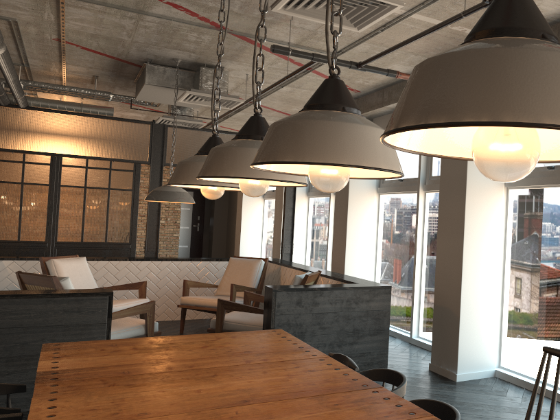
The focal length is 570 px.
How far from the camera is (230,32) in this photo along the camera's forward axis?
5499 millimetres

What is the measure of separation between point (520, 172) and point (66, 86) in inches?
314

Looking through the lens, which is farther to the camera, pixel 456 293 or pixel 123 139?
pixel 123 139

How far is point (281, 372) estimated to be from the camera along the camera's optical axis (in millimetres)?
2493

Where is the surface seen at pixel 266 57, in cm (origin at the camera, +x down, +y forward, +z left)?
(-158, 625, 12)

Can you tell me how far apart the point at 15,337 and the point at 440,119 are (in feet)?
14.9

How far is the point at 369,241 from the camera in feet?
25.7

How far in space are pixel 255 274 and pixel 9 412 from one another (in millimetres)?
5326

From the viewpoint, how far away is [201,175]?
195 centimetres

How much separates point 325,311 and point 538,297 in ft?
6.40

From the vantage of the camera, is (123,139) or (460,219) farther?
(123,139)

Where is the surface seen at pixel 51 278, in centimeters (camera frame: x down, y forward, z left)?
(54, 515, 171)

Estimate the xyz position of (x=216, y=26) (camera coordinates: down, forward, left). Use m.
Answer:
(-1.62, 5.41, 0.53)

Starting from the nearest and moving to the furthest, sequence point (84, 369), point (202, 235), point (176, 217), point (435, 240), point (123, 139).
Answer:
point (84, 369) < point (435, 240) < point (123, 139) < point (176, 217) < point (202, 235)

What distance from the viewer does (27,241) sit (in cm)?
959

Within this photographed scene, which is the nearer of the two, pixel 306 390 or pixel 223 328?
pixel 306 390

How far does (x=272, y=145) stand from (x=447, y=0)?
3.31m

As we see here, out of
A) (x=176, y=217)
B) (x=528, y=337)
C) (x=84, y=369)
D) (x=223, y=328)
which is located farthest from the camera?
(x=176, y=217)

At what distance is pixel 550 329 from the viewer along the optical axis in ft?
15.1

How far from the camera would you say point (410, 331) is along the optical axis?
674 centimetres

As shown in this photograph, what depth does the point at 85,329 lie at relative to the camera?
15.6ft

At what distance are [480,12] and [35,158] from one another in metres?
7.37

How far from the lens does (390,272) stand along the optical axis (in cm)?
753
